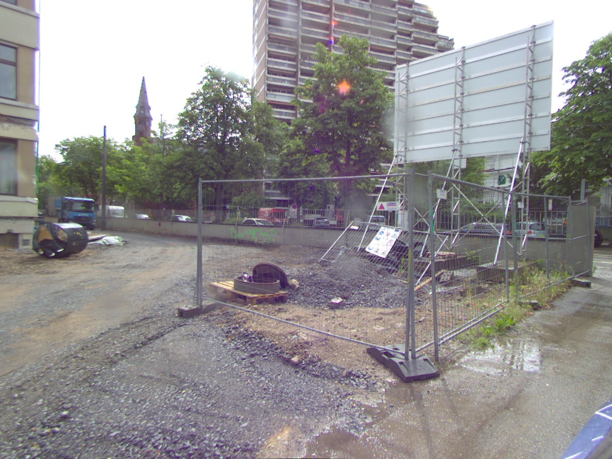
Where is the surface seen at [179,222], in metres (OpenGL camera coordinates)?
(-8.85, 0.44, -26.40)

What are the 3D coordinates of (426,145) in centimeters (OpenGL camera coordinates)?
(418, 279, -1318)

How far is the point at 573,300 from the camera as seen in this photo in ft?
23.5

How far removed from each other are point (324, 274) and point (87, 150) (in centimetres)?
5229

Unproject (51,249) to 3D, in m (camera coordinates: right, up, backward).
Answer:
(-8.23, -0.64, -12.23)

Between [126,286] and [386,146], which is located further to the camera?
[386,146]

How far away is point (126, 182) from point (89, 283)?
30.9 m

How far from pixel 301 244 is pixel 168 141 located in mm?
24381

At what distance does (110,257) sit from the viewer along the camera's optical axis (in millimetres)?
13261

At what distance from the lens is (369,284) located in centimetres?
766

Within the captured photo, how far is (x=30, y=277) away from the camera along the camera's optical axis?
876 cm

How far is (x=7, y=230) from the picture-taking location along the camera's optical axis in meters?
17.4

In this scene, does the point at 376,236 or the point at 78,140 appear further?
the point at 78,140

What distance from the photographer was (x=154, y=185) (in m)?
35.8

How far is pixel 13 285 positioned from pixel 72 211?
30.6 meters

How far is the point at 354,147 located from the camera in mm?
22428

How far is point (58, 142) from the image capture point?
5040 cm

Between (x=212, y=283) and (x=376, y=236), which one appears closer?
(x=212, y=283)

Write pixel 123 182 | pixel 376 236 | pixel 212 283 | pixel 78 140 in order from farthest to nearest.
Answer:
pixel 78 140 > pixel 123 182 > pixel 376 236 > pixel 212 283

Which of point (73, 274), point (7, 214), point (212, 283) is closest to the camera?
point (212, 283)

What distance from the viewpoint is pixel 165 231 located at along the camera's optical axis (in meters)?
27.9

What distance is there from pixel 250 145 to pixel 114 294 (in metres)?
20.8

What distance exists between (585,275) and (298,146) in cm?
1471
